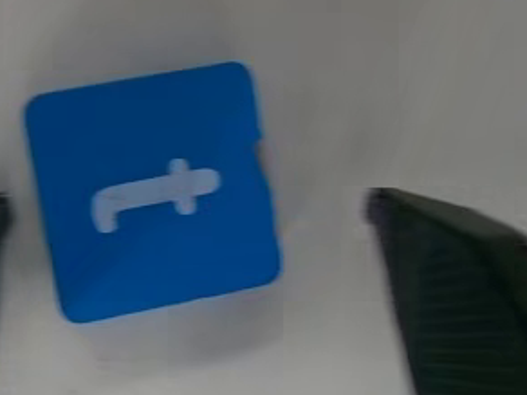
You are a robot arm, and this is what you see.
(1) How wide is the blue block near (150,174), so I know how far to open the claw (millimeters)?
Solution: Maybe 30 mm.
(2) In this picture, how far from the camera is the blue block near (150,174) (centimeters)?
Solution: It's roughly 9.4 cm from the lens.
